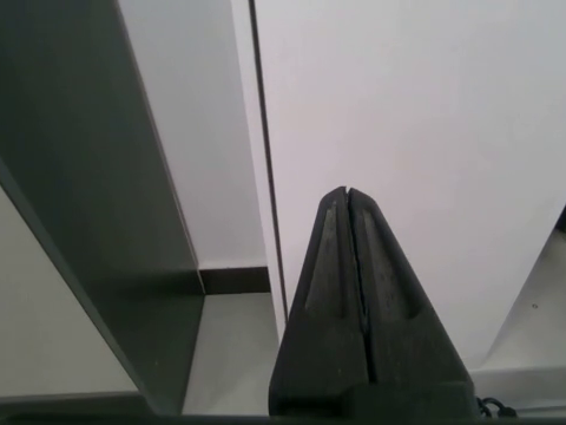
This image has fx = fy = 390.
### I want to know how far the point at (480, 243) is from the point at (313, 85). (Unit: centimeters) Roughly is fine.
Around 18 cm.

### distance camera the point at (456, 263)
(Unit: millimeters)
Around 308 mm.

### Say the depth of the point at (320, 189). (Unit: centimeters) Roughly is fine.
Around 26 cm.

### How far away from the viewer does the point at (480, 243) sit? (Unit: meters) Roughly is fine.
Around 0.29 m.

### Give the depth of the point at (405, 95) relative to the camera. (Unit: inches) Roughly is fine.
Around 9 in.

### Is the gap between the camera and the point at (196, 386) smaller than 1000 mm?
Yes.

